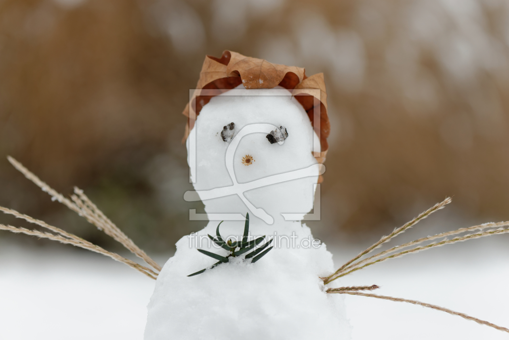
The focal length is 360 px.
Q1. How wide do my fingers need to spread to hold the snowman's head? (in cm) Roughly is fine.
A1. 11

Q2. how far away is the brown leaf hat from the camera in this shot
(in cm) Roughly is fine.
A2. 28

Q3. width of the brown leaf hat? (in cm) Roughly is fine.
A3. 11

Q4. How much does the dried grass stalk located at [88, 212] measure along its longest side? (in cm) Roughly is fine.
A4. 15

Q5. Range to the dried grass stalk located at [88, 212]? (in cm) Roughly is fine.
A5. 29

